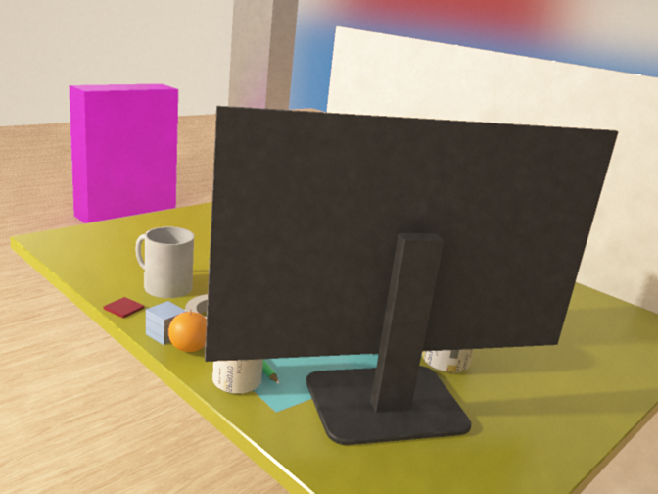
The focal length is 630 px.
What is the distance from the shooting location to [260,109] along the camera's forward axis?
729 mm

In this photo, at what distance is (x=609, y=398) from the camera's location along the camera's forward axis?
1.04m

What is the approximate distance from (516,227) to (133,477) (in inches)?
49.55

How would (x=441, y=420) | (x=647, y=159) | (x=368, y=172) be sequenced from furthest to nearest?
(x=647, y=159) > (x=441, y=420) > (x=368, y=172)

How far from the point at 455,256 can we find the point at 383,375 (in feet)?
0.65

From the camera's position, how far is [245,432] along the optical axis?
2.816 feet

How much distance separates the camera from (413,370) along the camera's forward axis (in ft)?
2.98

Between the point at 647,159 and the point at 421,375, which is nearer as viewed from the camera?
the point at 421,375

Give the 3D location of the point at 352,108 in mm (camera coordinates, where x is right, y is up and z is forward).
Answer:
(71, 412, 1878)

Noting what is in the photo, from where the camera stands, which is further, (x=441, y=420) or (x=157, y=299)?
(x=157, y=299)

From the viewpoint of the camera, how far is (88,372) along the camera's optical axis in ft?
6.73

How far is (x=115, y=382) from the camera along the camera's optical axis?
2020mm

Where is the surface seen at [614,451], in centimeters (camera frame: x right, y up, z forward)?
(41.9, -30.0, 93.3)

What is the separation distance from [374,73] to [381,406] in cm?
114.1

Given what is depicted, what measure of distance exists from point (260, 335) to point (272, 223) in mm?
161

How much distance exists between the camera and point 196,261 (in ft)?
4.46

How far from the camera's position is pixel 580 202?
0.90m

